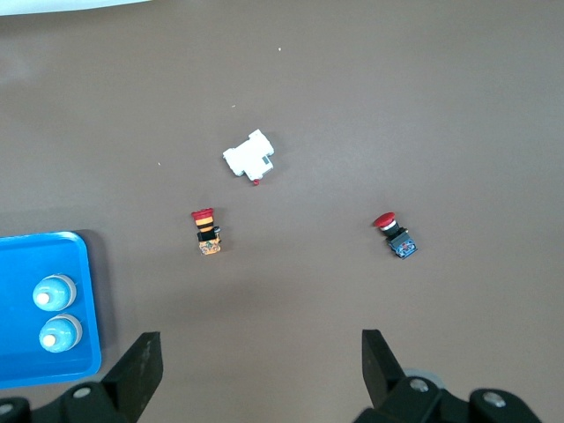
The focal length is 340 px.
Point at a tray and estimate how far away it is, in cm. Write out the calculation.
Pixel: (30, 257)
Endpoints: (35, 235), (52, 383)
Size in the image = sqrt((52 - 35)**2 + (383 - 235)**2) = 149 px
True size ~ 26.1 cm
Depth = focal length * true size / size in the image = 340 * 26.1 / 149 = 59.6 cm
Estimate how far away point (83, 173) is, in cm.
60.4
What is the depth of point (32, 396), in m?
0.625
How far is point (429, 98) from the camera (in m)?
0.597
